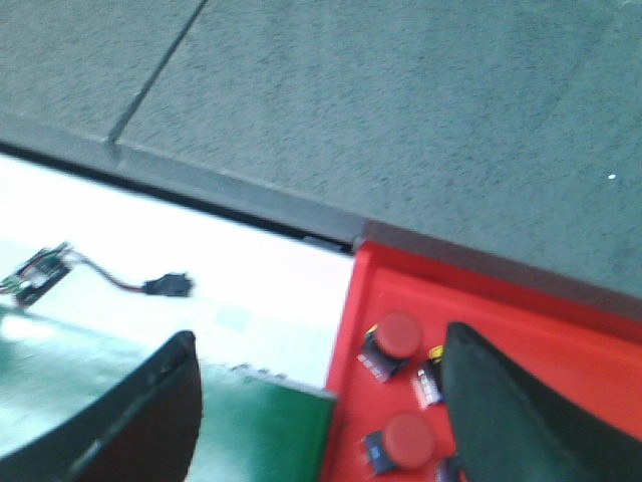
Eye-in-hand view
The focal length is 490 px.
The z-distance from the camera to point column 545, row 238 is 43.0 cm.
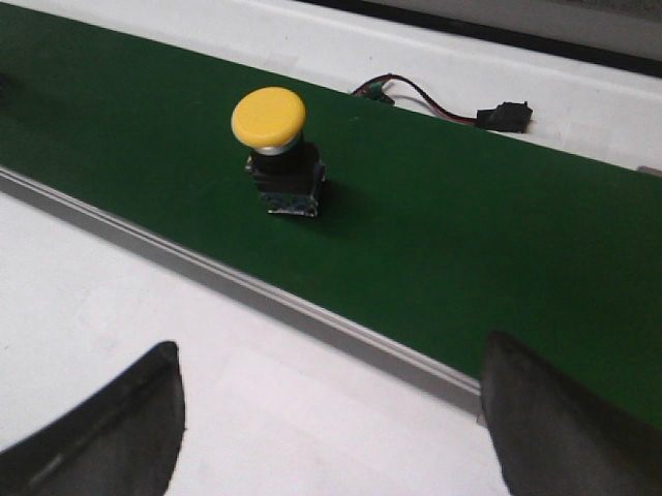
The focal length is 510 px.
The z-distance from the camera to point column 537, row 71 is 42.8 cm.
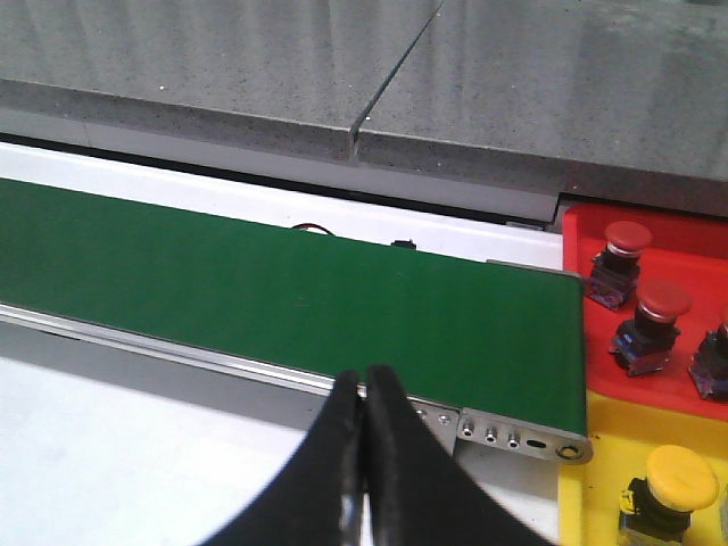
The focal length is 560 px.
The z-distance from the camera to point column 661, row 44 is 80.0 cm.
